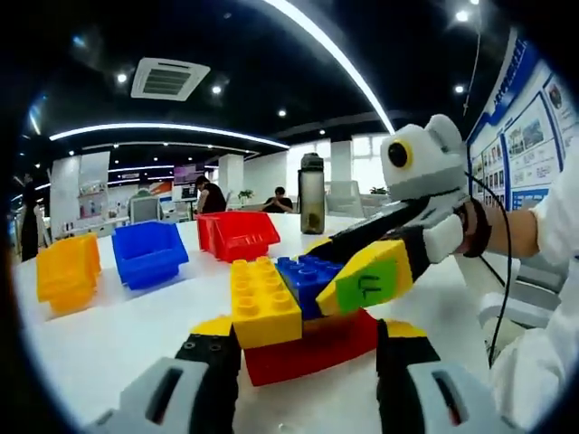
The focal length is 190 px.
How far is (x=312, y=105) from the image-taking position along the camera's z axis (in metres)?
3.276

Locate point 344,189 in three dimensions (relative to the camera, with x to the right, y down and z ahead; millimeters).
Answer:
(360, -359, 1577)

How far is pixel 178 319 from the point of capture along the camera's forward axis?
0.480 ft

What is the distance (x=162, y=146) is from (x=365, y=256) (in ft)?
18.909

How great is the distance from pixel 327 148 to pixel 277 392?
563.3 centimetres

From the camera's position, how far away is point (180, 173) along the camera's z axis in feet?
8.661

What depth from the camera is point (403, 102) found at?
2.719m

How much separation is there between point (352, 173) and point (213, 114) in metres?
3.727

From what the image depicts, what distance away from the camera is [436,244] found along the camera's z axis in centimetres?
9.0

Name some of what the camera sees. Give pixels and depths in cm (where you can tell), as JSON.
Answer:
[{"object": "white table", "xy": [109, 334]}, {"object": "red base block", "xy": [312, 351], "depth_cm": 10.2}, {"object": "bottle", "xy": [314, 192], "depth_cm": 54.4}, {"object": "yellow block", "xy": [262, 303], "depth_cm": 9.0}, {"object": "blue block", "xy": [303, 274], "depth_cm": 10.0}]

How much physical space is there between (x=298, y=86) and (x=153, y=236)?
333.1 cm

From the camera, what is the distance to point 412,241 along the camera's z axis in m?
0.089

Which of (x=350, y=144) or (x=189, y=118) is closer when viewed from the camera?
(x=189, y=118)

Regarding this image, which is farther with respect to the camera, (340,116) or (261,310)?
(340,116)

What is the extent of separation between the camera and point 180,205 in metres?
2.991

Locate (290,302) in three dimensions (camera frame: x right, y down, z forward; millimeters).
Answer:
(-5, 34, 89)

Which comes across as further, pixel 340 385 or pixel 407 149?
pixel 407 149

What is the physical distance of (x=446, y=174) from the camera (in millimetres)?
121
